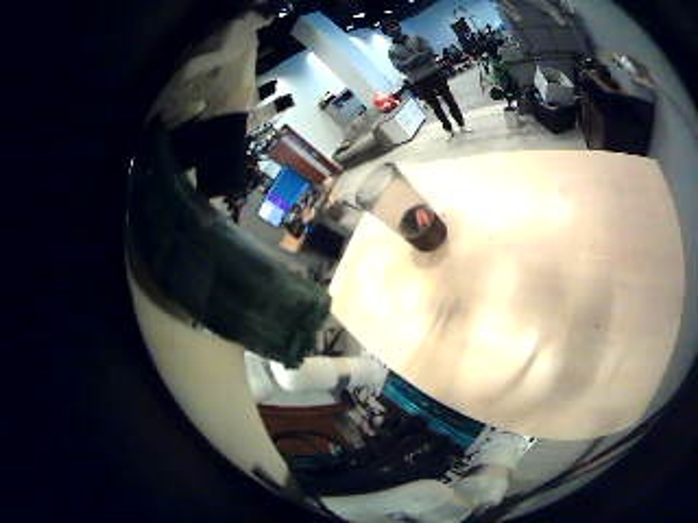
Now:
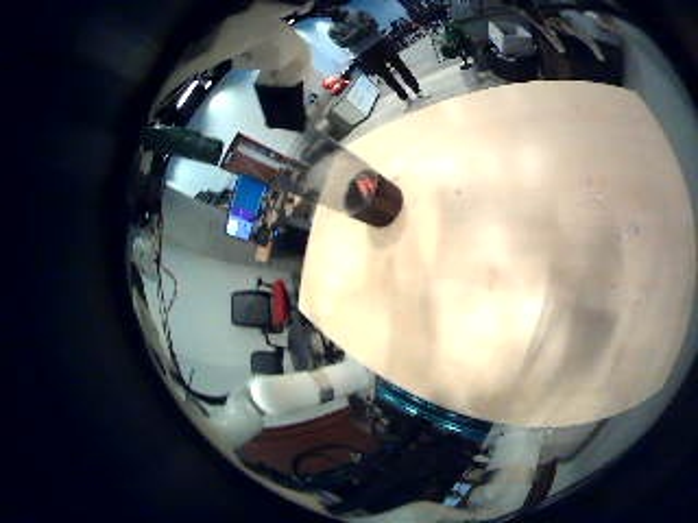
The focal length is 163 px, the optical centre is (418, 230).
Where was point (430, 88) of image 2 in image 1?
[474, 124]
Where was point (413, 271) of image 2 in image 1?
[445, 293]
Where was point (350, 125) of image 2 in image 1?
[393, 143]
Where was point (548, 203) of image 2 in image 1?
[558, 260]
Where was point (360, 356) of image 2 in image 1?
[381, 354]
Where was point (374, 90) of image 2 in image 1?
[420, 115]
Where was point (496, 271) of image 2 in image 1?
[510, 304]
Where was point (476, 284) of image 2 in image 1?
[494, 311]
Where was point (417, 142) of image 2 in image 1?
[464, 187]
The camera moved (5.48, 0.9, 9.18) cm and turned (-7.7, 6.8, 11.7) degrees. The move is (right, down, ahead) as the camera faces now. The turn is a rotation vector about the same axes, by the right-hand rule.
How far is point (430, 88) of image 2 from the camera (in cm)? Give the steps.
Same point in image 1: (474, 124)
Lens distortion: too large to triangulate
Estimated depth ≈ 170.6 cm
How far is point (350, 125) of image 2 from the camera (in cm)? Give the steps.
Same point in image 1: (393, 143)
Lens distortion: too large to triangulate
Estimated depth ≈ 242.2 cm
